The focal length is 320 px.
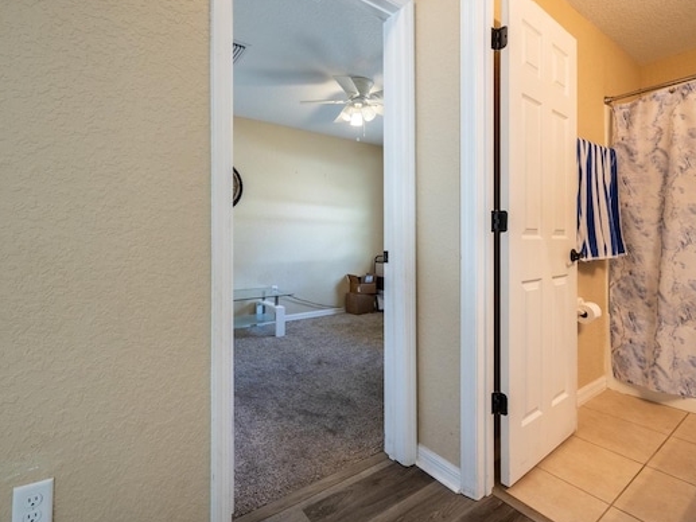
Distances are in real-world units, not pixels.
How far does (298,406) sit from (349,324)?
2.13 m

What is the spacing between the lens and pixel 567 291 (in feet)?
5.37

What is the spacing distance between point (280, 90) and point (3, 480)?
3328 millimetres

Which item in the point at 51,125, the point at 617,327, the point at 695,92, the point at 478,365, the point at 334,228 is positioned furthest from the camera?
the point at 334,228

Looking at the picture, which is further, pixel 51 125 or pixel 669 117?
pixel 669 117

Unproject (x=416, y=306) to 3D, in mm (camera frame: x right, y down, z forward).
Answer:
(314, 206, 1505)

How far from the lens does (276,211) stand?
433 cm

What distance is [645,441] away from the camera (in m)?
1.69

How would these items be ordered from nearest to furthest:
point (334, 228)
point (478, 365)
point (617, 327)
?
point (478, 365), point (617, 327), point (334, 228)

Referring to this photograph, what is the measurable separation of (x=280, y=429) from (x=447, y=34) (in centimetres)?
206

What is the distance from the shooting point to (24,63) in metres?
0.73

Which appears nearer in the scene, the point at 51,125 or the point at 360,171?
the point at 51,125

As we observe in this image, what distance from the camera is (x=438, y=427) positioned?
4.73 feet

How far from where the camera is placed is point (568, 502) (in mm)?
1287

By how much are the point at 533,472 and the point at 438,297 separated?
2.87ft

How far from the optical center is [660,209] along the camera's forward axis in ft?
6.63

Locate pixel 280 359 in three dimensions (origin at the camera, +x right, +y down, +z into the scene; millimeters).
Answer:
(-596, 867, 2860)

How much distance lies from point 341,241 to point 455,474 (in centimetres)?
382

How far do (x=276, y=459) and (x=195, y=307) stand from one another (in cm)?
96

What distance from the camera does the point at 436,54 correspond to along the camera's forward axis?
4.61 feet

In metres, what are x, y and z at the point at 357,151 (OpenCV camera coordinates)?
(0.14, -1.72, 5.06)

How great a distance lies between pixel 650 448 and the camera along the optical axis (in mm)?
1637

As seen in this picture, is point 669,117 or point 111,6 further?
point 669,117
